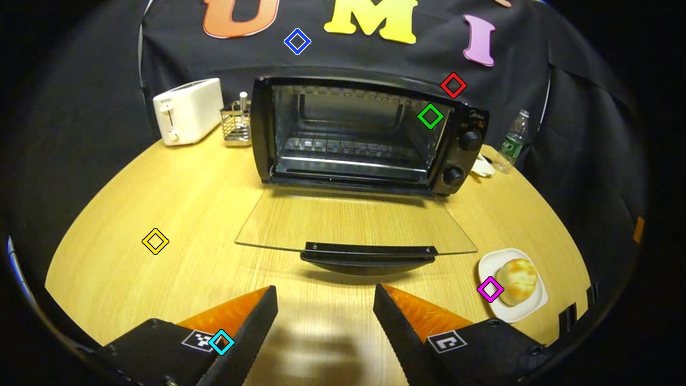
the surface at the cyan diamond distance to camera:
6.1 centimeters
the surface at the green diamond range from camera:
31.9 centimeters
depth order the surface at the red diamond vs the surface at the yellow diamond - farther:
the surface at the red diamond
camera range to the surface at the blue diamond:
53.4 centimeters
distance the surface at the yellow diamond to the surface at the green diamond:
46.6 centimeters
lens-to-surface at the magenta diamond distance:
20.9 centimeters
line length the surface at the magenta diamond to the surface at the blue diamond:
83.6 centimeters
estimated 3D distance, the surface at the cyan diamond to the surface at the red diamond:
92.8 centimeters
